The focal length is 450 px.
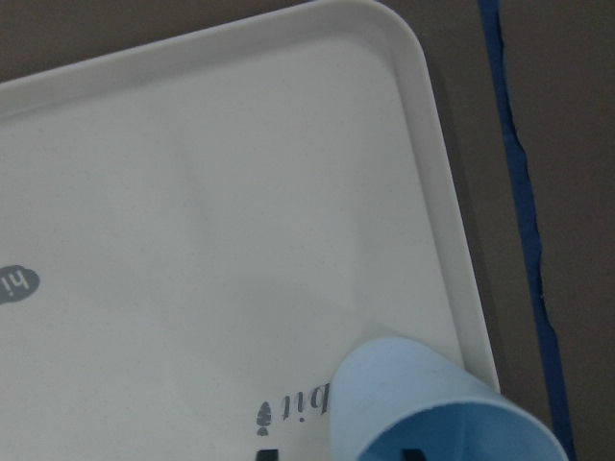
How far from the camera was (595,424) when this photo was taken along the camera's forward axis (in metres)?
0.23

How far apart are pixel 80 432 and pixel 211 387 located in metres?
0.07

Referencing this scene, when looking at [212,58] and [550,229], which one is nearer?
[212,58]

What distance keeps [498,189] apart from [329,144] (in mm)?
85

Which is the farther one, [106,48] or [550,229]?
[550,229]

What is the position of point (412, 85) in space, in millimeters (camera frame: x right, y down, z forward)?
(47, -66, 201)

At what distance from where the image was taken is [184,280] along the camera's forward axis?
0.21 meters

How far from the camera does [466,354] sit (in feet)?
0.73

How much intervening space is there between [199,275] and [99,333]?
0.174ft

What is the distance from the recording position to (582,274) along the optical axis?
22.4 centimetres

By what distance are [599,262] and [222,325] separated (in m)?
0.19

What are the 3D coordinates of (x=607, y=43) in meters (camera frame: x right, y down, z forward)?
(0.143, -0.091, 0.212)

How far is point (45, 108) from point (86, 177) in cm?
3.3

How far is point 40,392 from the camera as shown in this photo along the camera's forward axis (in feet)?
0.68

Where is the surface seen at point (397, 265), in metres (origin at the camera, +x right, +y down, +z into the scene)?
(0.043, 0.016, 0.214)

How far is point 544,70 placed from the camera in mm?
211

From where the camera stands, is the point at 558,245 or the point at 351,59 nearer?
the point at 351,59

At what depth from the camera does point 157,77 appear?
0.19m

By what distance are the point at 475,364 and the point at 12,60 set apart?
252 mm

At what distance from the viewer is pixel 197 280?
20.6cm

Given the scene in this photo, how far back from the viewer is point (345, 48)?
0.658 feet
